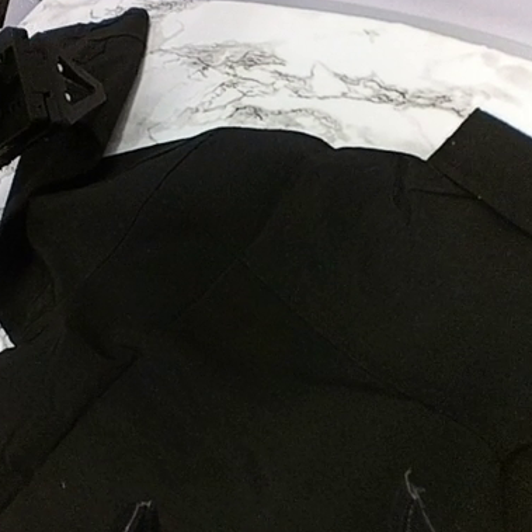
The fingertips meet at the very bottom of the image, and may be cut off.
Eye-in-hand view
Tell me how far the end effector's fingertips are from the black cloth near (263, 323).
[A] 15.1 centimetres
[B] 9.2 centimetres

[A]

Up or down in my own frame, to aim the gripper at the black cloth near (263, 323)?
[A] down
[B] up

[A]

